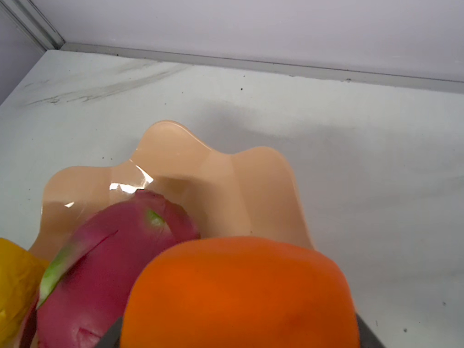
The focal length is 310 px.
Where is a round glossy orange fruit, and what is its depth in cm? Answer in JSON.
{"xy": [240, 342], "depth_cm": 7.0}
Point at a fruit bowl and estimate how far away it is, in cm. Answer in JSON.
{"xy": [237, 195], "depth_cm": 22.3}
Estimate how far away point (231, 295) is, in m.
0.075
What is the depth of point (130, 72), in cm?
41.2
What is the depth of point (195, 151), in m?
0.232
